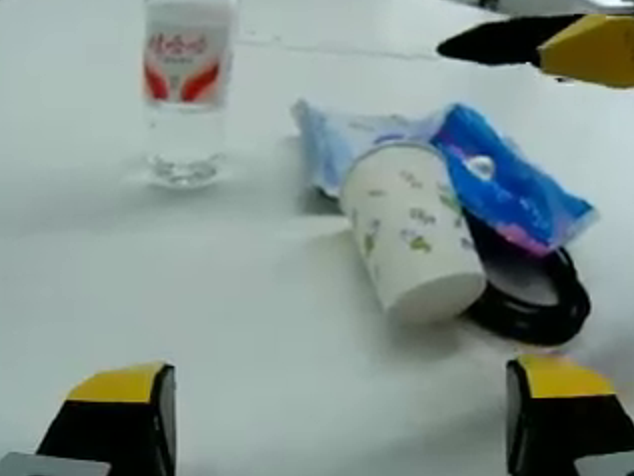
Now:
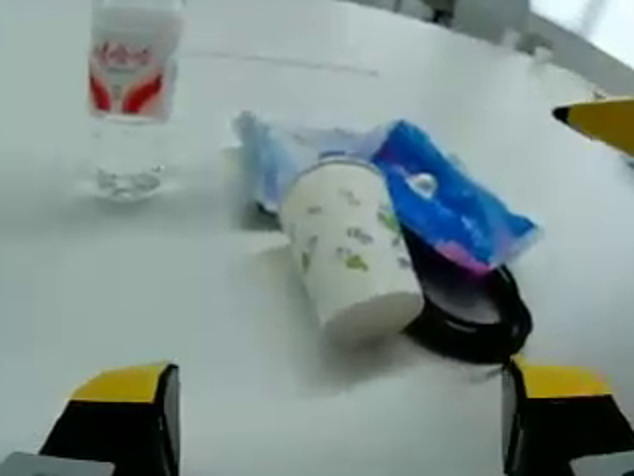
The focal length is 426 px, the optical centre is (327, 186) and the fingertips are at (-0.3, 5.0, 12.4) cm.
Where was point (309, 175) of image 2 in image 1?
[368, 158]
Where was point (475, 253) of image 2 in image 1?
[534, 234]
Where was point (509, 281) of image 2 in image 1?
[566, 262]
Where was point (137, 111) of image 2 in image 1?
[194, 99]
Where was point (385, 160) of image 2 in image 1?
[443, 141]
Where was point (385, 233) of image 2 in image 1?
[447, 213]
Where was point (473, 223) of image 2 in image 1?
[531, 204]
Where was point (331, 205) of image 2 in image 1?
[392, 187]
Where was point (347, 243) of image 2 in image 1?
[410, 224]
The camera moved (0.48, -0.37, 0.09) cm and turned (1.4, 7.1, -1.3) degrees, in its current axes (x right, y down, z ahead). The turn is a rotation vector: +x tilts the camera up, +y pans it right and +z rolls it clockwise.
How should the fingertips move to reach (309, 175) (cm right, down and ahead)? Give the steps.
Same point in image 1: (368, 158)
Lens distortion: small
Without the rotation = (368, 158) rotated by (-1.4, -7.1, 1.3) degrees = (316, 169)
Shift in x = 316 - 309 = 7 px, too small to triangulate
Estimated depth ≈ 22.6 cm
Right of the camera = (x - centre x) * depth / focal length = (309 - 327) * 22.6 / 426 = -1.0 cm
Down from the camera = (y - centre y) * depth / focal length = (175 - 186) * 22.6 / 426 = -0.6 cm
From the fingertips = (right, down, depth) - fingertips = (-1.0, -0.6, 22.6) - (-0.3, 5.0, 12.4) = (-0.7, -5.6, 10.2) cm
Would closing now pinch that exact spot? no
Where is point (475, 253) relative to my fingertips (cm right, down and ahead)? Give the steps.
Same point in image 1: (534, 234)
Lens distortion: too large to triangulate
Estimated depth ≈ 25.0 cm
Right of the camera ≈ 9.1 cm
Down from the camera ≈ 4.1 cm
From the fingertips = (right, down, depth) - fingertips = (9.1, 4.1, 25.0) - (-0.3, 5.0, 12.4) = (9.4, -0.9, 12.6) cm
Would closing now pinch that exact spot? no
